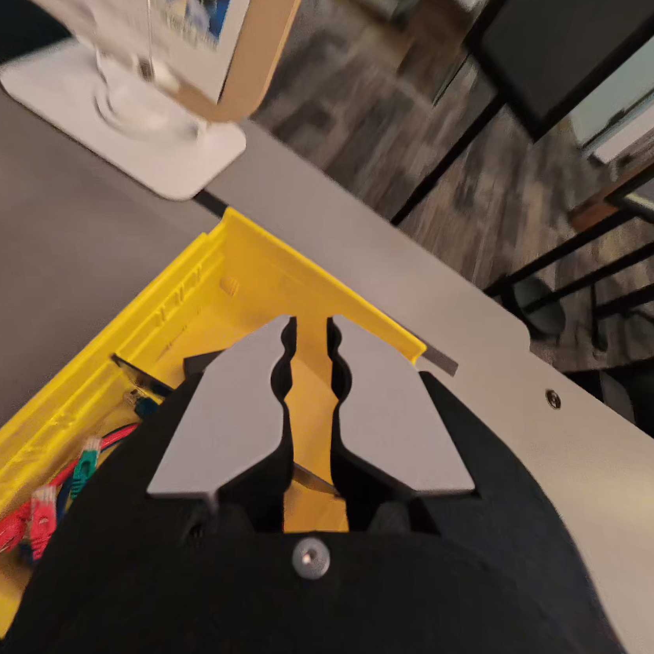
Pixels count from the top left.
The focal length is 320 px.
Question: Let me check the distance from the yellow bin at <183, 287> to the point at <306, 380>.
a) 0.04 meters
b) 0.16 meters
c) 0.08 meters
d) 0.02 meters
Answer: b) 0.16 meters

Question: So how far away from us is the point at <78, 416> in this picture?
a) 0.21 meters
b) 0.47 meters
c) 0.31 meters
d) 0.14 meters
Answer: a) 0.21 meters

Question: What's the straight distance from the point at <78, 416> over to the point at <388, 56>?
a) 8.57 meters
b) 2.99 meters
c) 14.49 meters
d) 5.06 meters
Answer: b) 2.99 meters

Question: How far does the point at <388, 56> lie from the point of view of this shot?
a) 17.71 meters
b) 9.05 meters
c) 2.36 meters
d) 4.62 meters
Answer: c) 2.36 meters

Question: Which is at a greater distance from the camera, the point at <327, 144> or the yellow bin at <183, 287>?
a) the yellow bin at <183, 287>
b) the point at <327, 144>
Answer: b) the point at <327, 144>

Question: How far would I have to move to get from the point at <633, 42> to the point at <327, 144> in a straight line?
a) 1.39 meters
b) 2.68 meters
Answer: a) 1.39 meters

